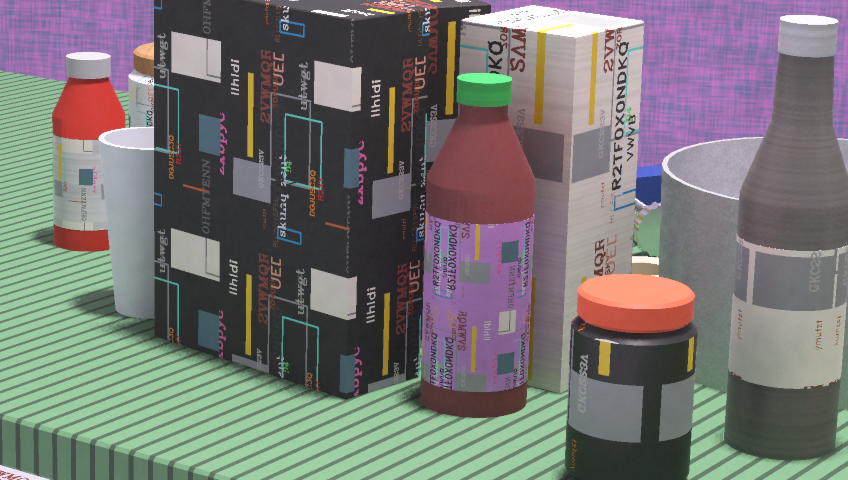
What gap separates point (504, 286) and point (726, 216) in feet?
0.46

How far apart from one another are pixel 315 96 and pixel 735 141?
313mm

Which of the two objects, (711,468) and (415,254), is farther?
(415,254)

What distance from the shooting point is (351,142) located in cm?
129.4

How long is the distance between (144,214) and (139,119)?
29.1 centimetres

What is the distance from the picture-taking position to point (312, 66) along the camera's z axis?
130.5cm

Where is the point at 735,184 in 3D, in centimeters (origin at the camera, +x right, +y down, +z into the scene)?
(19.7, -3.5, 149.5)

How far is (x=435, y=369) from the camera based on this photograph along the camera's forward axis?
1312mm

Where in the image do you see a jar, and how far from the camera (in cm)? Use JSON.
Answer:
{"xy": [631, 379], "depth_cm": 117.6}

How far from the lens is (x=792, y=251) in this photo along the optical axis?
1228 mm

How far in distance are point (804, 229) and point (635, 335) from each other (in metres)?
0.12

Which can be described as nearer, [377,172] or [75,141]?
[377,172]

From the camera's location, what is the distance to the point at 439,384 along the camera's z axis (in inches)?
51.64

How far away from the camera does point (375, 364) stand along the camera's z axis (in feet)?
4.41

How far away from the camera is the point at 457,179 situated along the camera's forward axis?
50.41 inches

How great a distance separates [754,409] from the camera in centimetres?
125.6

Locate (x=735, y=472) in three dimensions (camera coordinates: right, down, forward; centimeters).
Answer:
(16.3, 12.1, 123.6)

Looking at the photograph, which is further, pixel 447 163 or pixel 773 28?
pixel 773 28
